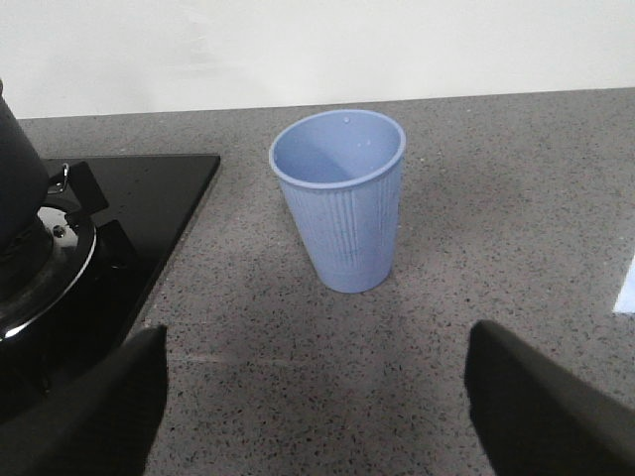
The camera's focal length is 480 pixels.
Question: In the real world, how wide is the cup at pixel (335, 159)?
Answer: 7.1 centimeters

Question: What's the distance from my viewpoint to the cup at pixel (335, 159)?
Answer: 33.2 centimeters

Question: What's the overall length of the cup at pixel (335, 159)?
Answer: 11.8 centimeters

